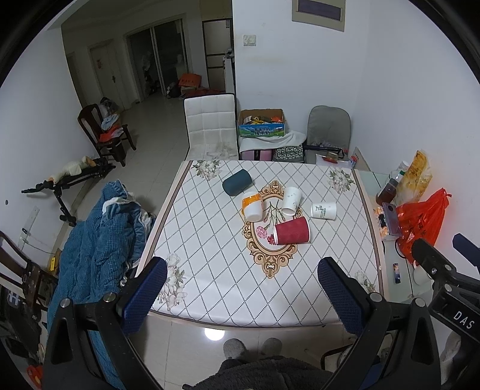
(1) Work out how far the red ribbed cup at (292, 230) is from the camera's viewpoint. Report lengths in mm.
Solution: Roughly 551mm
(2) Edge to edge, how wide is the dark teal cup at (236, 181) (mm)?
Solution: Roughly 81mm
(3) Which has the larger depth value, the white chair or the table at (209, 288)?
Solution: The white chair
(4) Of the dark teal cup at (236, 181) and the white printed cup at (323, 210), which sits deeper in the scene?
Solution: The dark teal cup
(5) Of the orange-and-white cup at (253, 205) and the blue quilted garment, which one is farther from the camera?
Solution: The blue quilted garment
